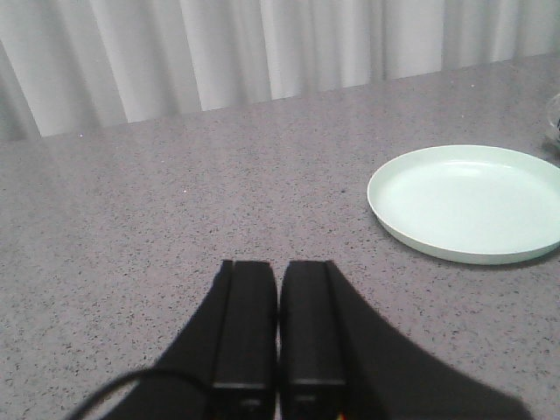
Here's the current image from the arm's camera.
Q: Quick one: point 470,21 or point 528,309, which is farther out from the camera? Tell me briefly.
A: Between point 528,309 and point 470,21, the one lying at greater depth is point 470,21.
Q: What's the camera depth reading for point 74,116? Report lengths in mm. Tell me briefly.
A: Measured from the camera, point 74,116 is 765 mm away.
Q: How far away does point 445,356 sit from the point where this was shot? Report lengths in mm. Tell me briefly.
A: From where the picture was taken, point 445,356 is about 281 mm away.
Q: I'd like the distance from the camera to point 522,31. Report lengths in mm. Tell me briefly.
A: Measured from the camera, point 522,31 is 756 mm away.
